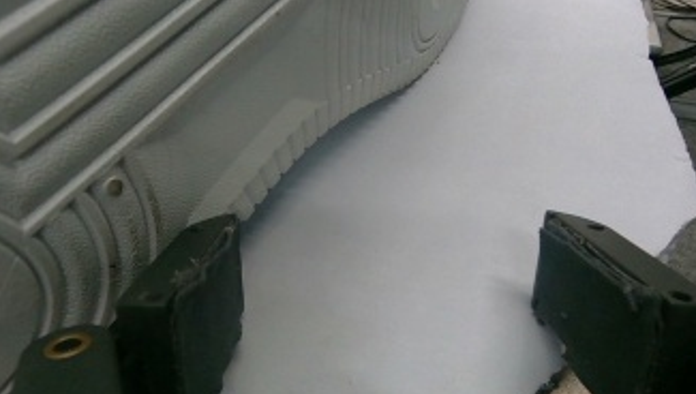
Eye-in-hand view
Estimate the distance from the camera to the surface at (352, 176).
The distance from the camera to the surface at (352, 176) is 138 mm.

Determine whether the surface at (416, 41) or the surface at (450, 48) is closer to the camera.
Weighing the surface at (416, 41) against the surface at (450, 48) for camera distance, the nearer is the surface at (416, 41).

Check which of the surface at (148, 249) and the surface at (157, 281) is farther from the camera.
Comparing the surface at (148, 249) with the surface at (157, 281), the object at greater depth is the surface at (148, 249).

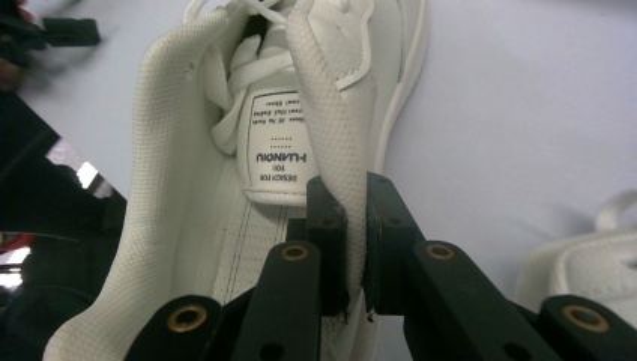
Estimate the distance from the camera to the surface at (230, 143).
The distance from the camera to the surface at (230, 143) is 159 mm.

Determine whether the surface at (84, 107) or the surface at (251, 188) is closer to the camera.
Weighing the surface at (84, 107) against the surface at (251, 188) for camera distance, the nearer is the surface at (251, 188).

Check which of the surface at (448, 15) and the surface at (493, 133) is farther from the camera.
Comparing the surface at (448, 15) with the surface at (493, 133), the object at greater depth is the surface at (448, 15).

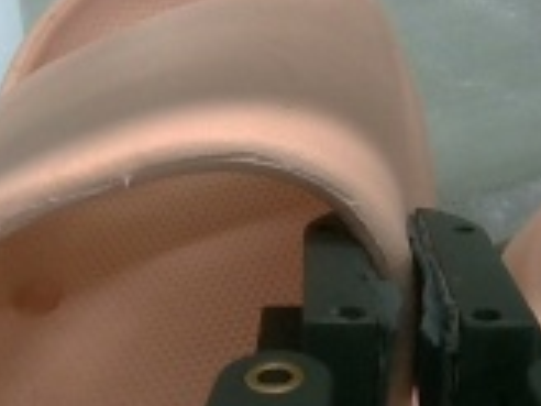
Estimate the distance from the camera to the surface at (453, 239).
The distance from the camera to the surface at (453, 239) is 100 mm.

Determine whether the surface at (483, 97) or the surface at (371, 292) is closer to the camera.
Weighing the surface at (483, 97) against the surface at (371, 292) for camera distance, the nearer is the surface at (371, 292).

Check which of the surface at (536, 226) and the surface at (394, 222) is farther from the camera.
Comparing the surface at (536, 226) with the surface at (394, 222), the object at greater depth is the surface at (536, 226).

